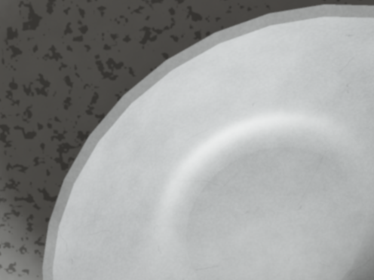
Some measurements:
Depth to the bowl near (258, 199), please. (Unit: m) Just the number.
=> 0.171
Depth to the surface at (65, 171), please. (Unit: m) Just the number.
=> 0.163
Depth to the surface at (183, 52), please. (Unit: m) Just the number.
=> 0.118
Depth to the surface at (272, 163), please. (Unit: m) Just the number.
=> 0.168
Depth to the surface at (48, 30), please. (Unit: m) Just the number.
=> 0.151
Depth to the surface at (150, 270), please. (Unit: m) Just the number.
=> 0.168
How far is the bowl near (258, 199) to the surface at (238, 178), in m? Just the number.
=> 0.012
What is the distance between the camera and the surface at (238, 178), in m? Just the number.
=> 0.167
